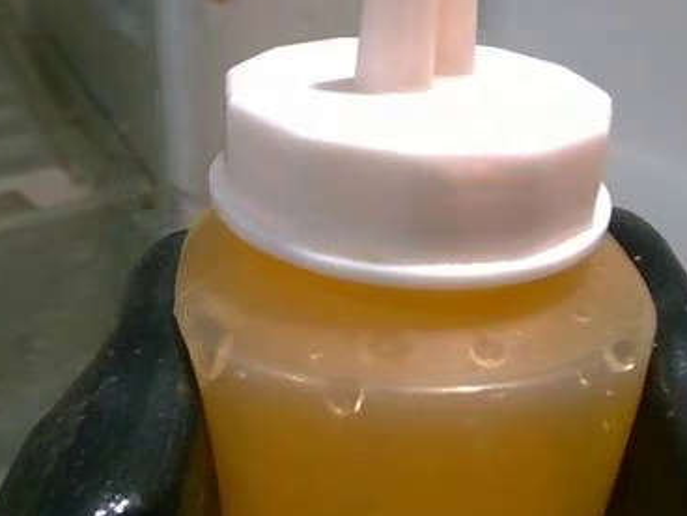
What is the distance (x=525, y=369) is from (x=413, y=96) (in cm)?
2.4

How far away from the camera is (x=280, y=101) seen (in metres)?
0.061

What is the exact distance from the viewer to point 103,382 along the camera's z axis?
6.2 cm

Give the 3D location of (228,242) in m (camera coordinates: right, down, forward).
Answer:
(-0.010, -0.001, 0.067)

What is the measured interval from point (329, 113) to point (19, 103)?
420mm

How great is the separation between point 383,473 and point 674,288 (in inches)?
1.28

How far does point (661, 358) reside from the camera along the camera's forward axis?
65 millimetres

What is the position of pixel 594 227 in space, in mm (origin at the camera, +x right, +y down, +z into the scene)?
(22, -3, 66)

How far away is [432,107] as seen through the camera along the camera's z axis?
6.1cm

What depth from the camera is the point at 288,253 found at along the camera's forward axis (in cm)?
6.2

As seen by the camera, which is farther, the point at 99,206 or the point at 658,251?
the point at 99,206

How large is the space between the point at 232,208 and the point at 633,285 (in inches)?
1.43

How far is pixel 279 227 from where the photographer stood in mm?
62

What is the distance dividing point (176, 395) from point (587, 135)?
0.039 metres

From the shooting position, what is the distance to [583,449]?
6.2 cm

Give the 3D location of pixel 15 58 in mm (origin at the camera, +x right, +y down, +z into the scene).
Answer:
(-207, -126, 472)

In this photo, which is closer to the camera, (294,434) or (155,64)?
(294,434)

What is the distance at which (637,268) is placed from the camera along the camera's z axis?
0.072 metres

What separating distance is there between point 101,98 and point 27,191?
7.7 cm

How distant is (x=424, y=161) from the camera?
2.18 inches
